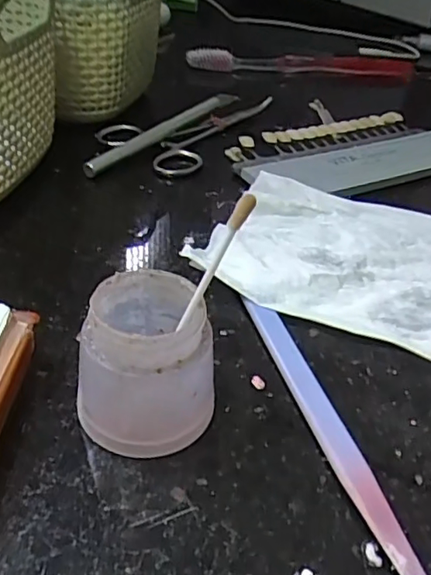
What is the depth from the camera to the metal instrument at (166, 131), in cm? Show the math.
Opposite edges: (84, 173), (230, 94)
Actual size across the view ~ 9.6 cm
Apparent size = sqrt((230 - 84)**2 + (173 - 94)**2) = 166 px
Focal length ~ 580 px
Distance from the camera = focal length * actual size / apparent size = 580 * 9.6 / 166 = 33.5 cm
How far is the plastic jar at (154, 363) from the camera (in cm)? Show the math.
Opposite edges: (145, 268), (145, 458)
Actual size across the view ~ 5.3 cm
Apparent size = 458 - 268 = 190 px
Distance from the camera = focal length * actual size / apparent size = 580 * 5.3 / 190 = 16.2 cm
